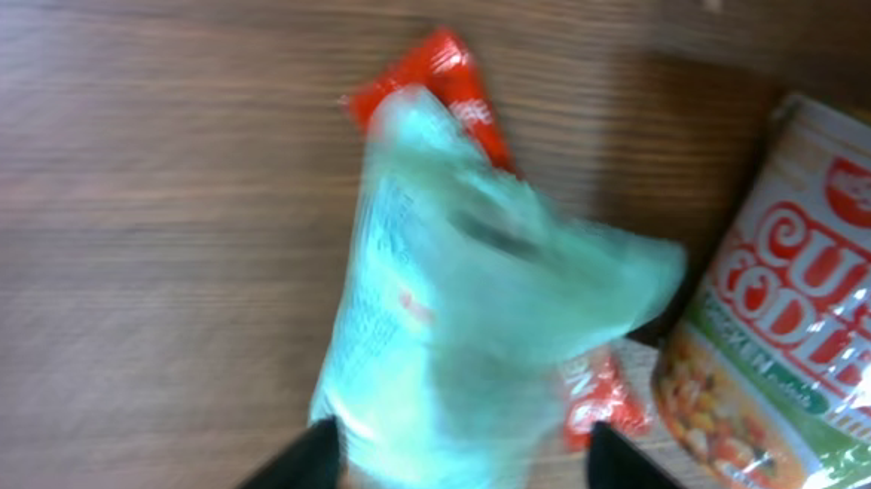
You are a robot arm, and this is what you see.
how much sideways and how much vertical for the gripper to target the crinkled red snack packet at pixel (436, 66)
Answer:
Needs 1 cm to the left and 7 cm up to point at the crinkled red snack packet at pixel (436, 66).
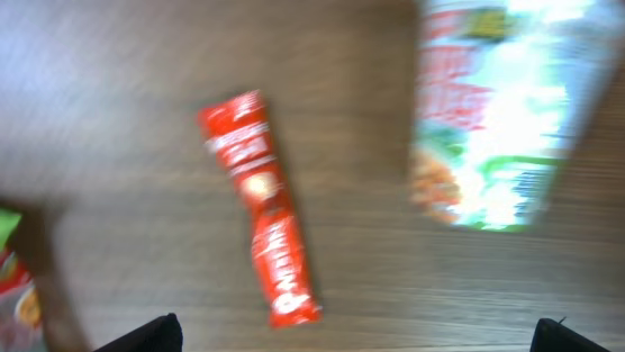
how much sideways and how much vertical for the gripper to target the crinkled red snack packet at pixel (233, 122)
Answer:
Needs 8 cm to the left and 2 cm up to point at the crinkled red snack packet at pixel (233, 122).
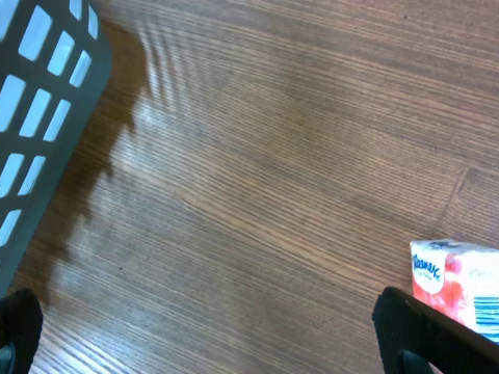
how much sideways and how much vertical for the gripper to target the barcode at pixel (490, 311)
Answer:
Needs 13 cm to the right and 5 cm down to point at the barcode at pixel (490, 311).
